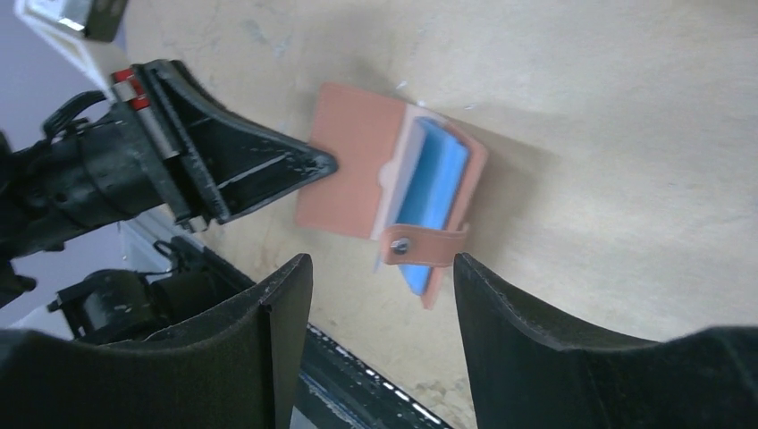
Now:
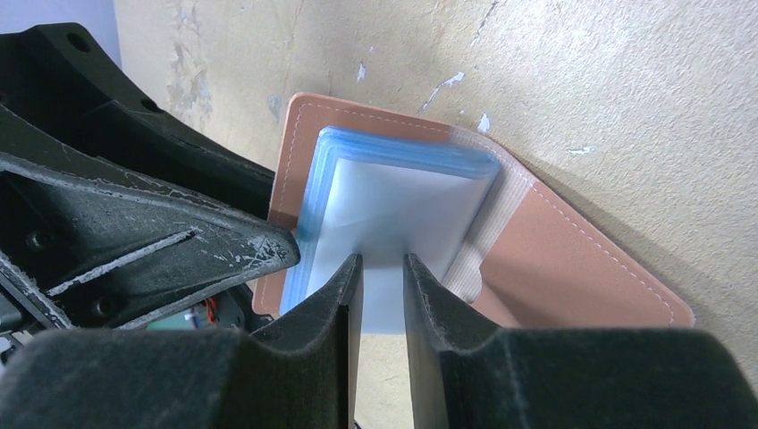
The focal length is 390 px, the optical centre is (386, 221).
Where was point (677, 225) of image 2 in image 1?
[518, 131]
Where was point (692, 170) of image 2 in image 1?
[517, 102]
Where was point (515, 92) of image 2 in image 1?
[433, 85]
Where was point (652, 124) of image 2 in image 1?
[496, 86]
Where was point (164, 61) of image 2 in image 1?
hidden
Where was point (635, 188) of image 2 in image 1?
[497, 118]
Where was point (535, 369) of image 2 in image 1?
on the gripper
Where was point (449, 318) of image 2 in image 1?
on the gripper
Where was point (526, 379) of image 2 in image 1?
on the gripper
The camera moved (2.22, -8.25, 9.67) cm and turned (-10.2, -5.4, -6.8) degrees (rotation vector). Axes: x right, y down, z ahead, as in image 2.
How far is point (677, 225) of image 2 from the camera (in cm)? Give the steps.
In image 1: (518, 131)
Lens distortion: small
Without the rotation = (518, 131) rotated by (10.2, 5.4, 6.8) degrees = (585, 69)
Parallax in y = 69 - 225 = -156 px
Pixels from centre = 69 - 221 = -152 px
Depth = (focal length · move down - pixels from centre · move ahead) / parallax = (390 · (-8.25) - (-152) · 9.67) / (-156) = (-3217.5 - (-1469.84)) / (-156) = -1747.66 / (-156) = 11.2 cm
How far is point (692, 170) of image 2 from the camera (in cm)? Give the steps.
In image 1: (517, 102)
Lens distortion: small
Without the rotation = (517, 102) rotated by (10.2, 5.4, 6.8) degrees = (590, 35)
Parallax in y = 35 - 170 = -135 px
Pixels from centre = 35 - 221 = -186 px
Depth = (focal length · move down - pixels from centre · move ahead) / parallax = (390 · (-8.25) - (-186) · 9.67) / (-135) = (-3217.5 - (-1798.62)) / (-135) = -1418.88 / (-135) = 10.5 cm
